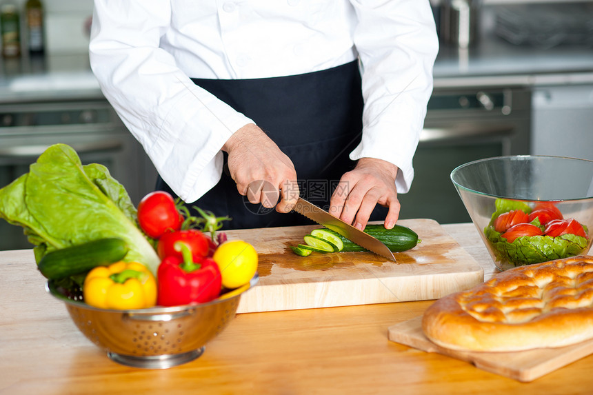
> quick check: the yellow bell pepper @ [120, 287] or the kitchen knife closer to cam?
yellow bell pepper
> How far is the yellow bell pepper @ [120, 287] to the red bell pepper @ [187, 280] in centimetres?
7.5
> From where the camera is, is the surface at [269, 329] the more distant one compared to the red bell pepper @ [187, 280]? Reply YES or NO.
YES
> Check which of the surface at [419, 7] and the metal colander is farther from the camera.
surface at [419, 7]
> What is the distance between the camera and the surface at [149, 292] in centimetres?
108.3
